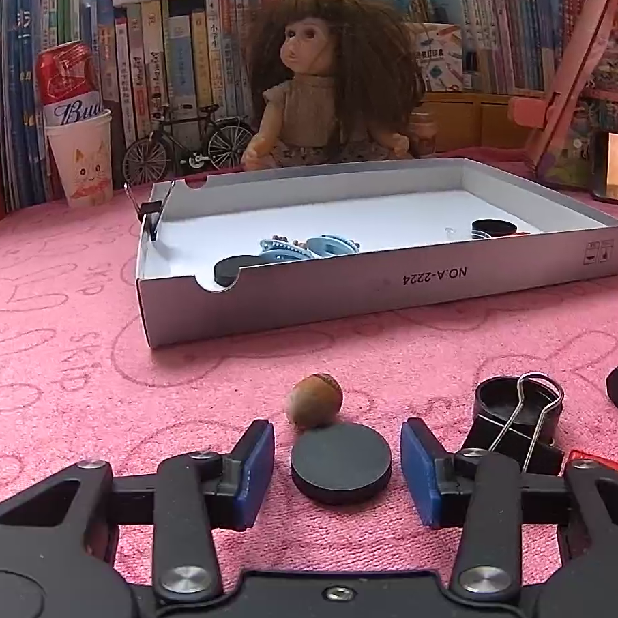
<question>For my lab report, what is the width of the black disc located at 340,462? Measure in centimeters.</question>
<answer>around 3.2 centimeters</answer>
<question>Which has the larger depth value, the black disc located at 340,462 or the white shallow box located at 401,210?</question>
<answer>the white shallow box</answer>
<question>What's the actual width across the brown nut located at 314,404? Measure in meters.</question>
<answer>around 0.021 meters</answer>
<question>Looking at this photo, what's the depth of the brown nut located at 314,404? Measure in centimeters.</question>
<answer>around 17.2 centimeters</answer>
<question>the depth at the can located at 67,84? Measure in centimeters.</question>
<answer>around 43.3 centimeters</answer>
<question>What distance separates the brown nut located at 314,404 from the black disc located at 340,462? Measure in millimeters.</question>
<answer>around 24 millimeters</answer>
